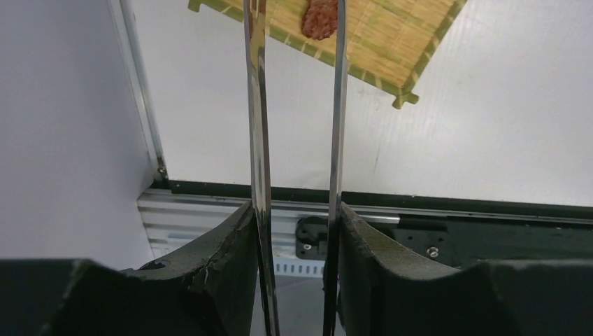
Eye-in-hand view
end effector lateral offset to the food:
1.7 centimetres right
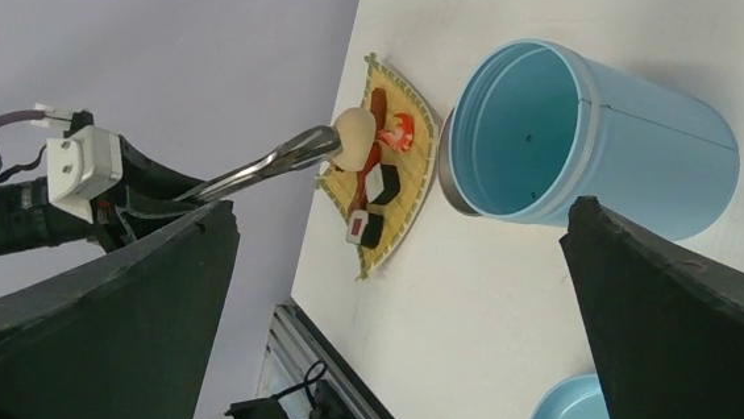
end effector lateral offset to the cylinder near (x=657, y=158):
14.1 centimetres right
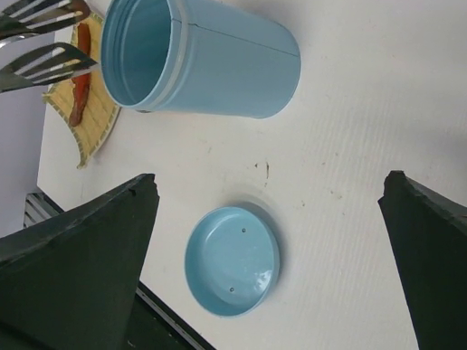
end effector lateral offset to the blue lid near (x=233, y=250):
4.2 centimetres left
